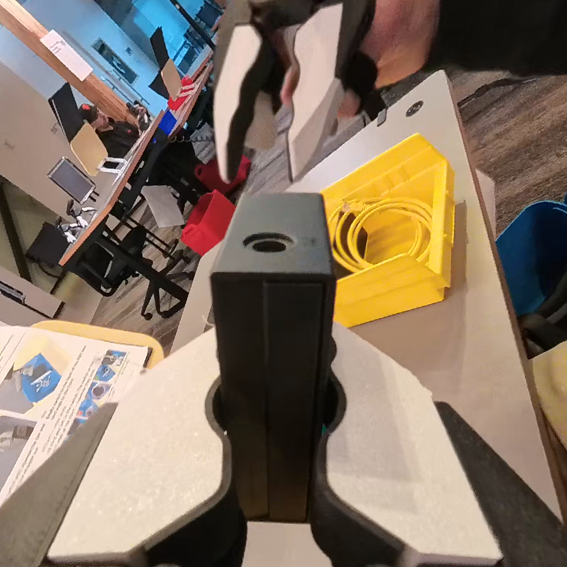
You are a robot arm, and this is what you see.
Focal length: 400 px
Comparing how far the yellow bin at pixel column 393, row 291 and the surface at column 285, row 63 are from the camera, the nearer is the surface at column 285, row 63.
The real-world distance between the yellow bin at pixel column 393, row 291 and the black switch at pixel column 271, row 296 is approximately forty-four centimetres.
Looking at the black switch at pixel column 271, row 296 and the grey table at pixel column 460, row 374, the camera sits closer to the black switch.
Looking through the camera, the surface at column 214, row 461 is about seven centimetres away.
Comparing the surface at column 452, row 514 and the surface at column 435, row 336, the more distant object is the surface at column 435, row 336.
